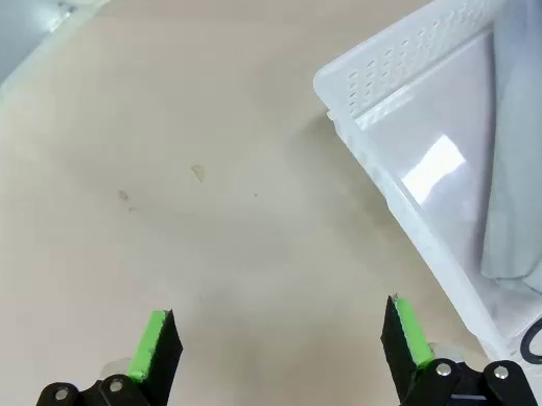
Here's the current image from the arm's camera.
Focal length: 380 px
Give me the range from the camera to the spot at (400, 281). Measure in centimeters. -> I'd say 23.6cm.
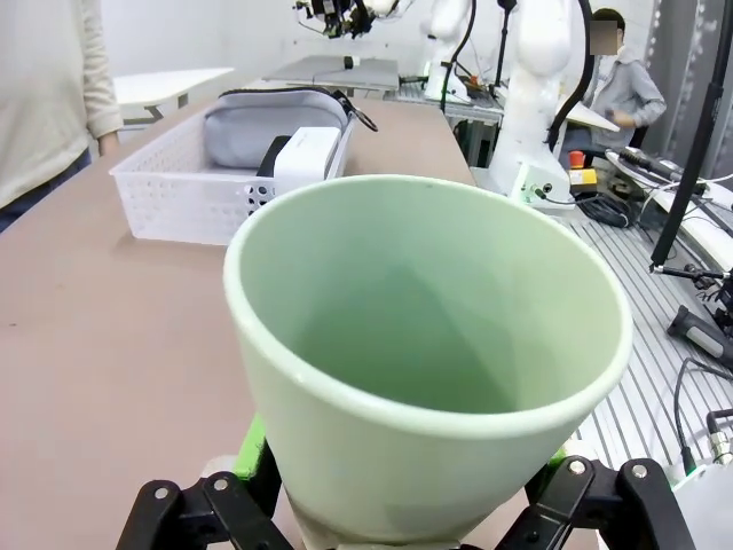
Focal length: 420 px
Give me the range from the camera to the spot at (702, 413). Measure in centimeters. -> I'd say 40.7cm.
